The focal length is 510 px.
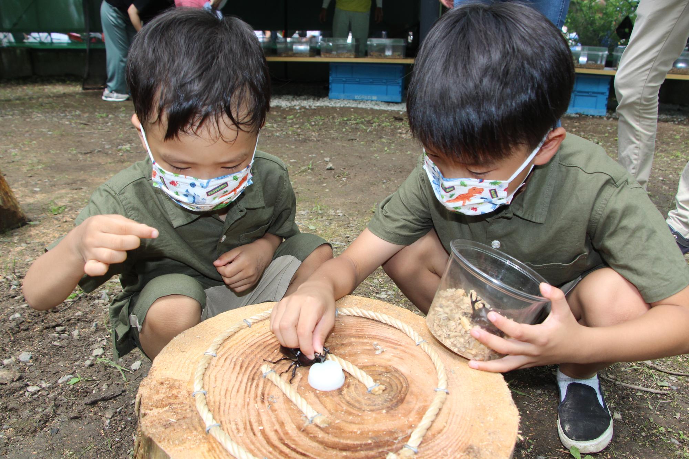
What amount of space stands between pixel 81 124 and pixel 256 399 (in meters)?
5.91

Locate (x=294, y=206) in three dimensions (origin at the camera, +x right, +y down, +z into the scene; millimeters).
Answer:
(-216, -97, 2201)

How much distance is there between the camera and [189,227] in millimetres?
1878

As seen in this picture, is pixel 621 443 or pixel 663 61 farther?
pixel 663 61

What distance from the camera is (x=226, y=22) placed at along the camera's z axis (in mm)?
1732

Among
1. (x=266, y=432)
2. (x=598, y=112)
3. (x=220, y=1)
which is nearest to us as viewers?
(x=266, y=432)

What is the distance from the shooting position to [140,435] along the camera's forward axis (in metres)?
1.15

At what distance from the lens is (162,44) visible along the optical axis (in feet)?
5.25

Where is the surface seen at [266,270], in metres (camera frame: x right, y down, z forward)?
(-0.33, 0.17, 2.16)

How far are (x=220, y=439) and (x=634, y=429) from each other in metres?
1.57

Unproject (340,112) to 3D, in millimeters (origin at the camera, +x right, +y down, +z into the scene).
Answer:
(-60, -1629, 7141)

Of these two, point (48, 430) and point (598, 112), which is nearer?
point (48, 430)

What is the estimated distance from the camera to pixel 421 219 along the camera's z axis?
1.91 m

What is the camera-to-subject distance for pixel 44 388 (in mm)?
2006

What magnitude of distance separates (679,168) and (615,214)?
4044 millimetres

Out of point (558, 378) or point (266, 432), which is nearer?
point (266, 432)

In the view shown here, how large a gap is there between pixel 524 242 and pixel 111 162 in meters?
4.11

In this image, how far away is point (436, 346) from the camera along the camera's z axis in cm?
144

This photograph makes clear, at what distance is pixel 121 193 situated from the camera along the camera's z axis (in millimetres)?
1722

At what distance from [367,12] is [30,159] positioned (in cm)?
568

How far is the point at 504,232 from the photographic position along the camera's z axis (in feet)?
5.85

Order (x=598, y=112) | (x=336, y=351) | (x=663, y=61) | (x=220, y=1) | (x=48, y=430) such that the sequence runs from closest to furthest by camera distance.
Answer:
(x=336, y=351)
(x=48, y=430)
(x=663, y=61)
(x=220, y=1)
(x=598, y=112)

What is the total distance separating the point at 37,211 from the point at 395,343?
3064 mm
